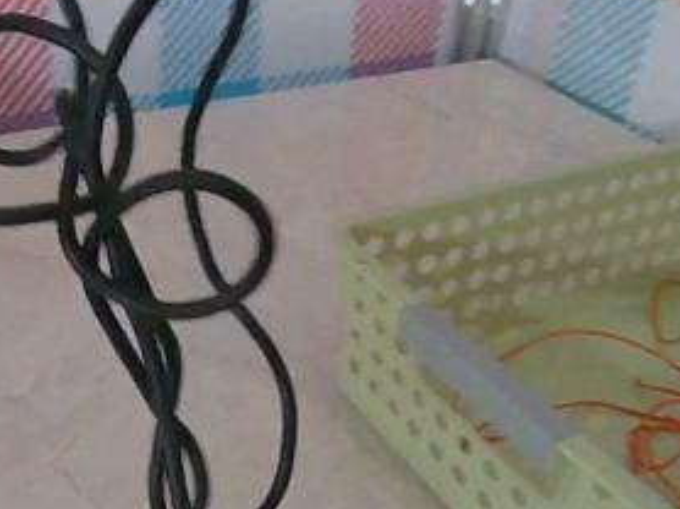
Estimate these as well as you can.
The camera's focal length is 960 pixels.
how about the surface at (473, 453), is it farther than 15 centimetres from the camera Yes
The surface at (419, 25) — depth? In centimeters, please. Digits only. 87.6
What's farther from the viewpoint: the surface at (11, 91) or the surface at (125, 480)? surface at (11, 91)
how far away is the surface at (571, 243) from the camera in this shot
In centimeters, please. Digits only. 48.8
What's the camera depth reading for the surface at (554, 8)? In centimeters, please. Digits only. 83.0
